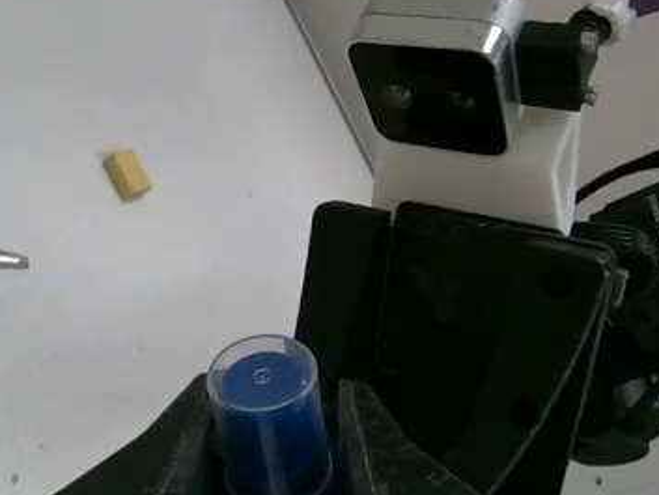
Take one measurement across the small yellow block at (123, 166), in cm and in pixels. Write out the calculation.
True span ≈ 3.6 cm
Edges: (115, 151), (138, 196)
Span in pixels = √((138 - 115)² + (196 - 151)²) = 51 px
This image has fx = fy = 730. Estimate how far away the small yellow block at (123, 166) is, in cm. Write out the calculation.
Distance = focal length · true span / span in pixels = 730 · 3.6 / 51 = 51.5 cm
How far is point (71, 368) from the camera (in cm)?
44.1
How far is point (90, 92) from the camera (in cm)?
53.8
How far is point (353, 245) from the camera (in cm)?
20.0
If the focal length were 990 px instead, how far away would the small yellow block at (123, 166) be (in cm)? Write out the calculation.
Distance = focal length · true span / span in pixels = 990 · 3.6 / 51 = 69.9 cm
